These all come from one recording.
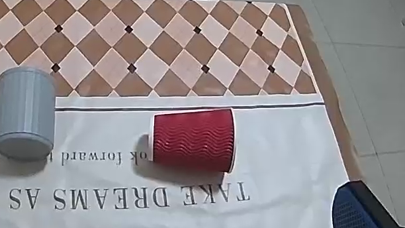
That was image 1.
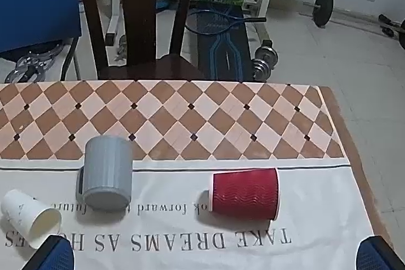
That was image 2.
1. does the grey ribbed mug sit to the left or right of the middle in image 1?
left
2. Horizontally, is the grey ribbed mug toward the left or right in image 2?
left
